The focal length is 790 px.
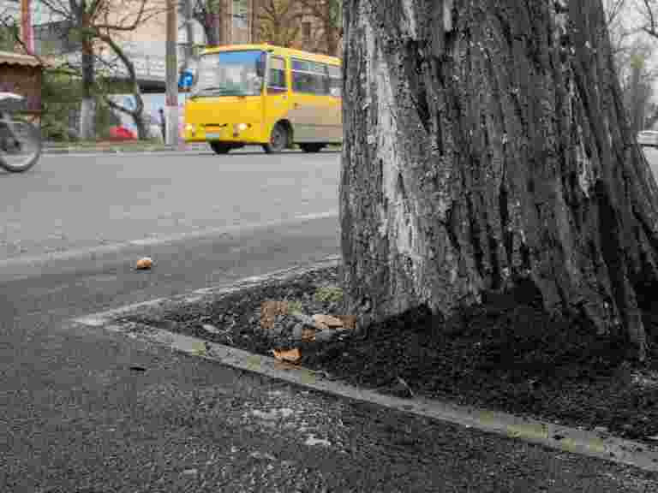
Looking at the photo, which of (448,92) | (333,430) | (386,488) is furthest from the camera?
(448,92)

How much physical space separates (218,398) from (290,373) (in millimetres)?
258

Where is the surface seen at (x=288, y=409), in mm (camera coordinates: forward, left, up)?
(2118, 108, -434)

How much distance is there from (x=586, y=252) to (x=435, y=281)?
442mm

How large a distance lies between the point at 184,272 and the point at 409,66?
198 centimetres

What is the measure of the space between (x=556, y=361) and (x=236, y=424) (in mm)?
885

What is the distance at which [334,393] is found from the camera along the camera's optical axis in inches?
87.5

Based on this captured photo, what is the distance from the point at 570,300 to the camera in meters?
2.23

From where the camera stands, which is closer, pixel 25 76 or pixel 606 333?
pixel 606 333

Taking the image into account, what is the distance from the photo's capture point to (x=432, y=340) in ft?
7.58

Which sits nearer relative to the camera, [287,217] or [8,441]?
[8,441]

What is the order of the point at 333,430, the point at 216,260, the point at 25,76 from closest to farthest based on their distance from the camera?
1. the point at 333,430
2. the point at 216,260
3. the point at 25,76

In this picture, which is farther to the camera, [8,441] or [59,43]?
[59,43]

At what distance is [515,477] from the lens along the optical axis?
1.74 metres

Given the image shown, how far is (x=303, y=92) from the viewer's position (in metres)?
21.4

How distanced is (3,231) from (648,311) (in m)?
4.29

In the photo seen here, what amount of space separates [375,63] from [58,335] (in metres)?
1.44

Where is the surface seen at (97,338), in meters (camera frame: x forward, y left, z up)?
(2.75, 0.79, -0.32)

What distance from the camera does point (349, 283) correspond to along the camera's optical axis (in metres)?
2.59

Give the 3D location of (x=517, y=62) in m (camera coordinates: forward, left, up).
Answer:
(2.29, -0.55, 0.53)

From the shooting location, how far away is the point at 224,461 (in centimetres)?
180

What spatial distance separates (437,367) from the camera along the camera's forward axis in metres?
2.24

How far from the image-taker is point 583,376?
85.8 inches
